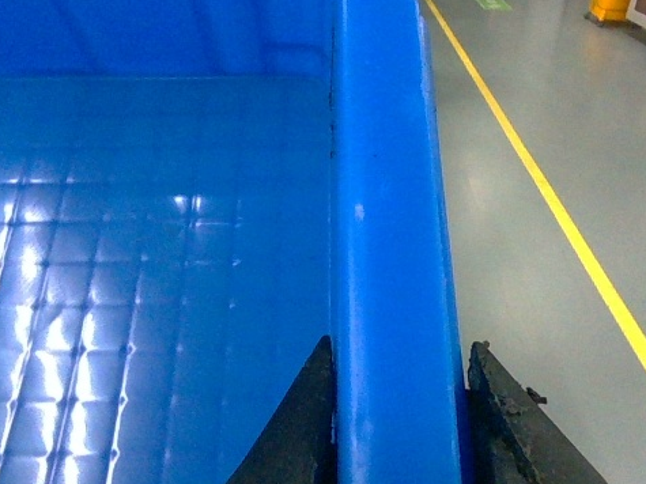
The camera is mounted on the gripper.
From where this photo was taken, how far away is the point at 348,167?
About 0.087 m.
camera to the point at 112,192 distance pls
About 0.270 m.
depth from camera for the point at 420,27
About 0.100 m.
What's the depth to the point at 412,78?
About 0.094 m.
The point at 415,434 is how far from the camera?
About 0.072 m.
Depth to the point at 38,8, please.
About 0.246 m.
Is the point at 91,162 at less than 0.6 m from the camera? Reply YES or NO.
YES.
